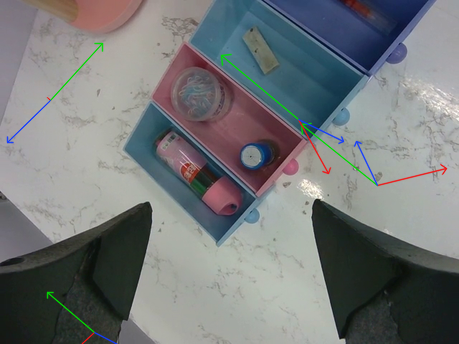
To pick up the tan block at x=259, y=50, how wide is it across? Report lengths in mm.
It's about 20 mm across.

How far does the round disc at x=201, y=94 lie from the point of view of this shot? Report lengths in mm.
Close to 317 mm.

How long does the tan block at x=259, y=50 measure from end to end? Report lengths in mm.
Roughly 55 mm.

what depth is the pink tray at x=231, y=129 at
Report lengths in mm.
Looks like 364 mm.

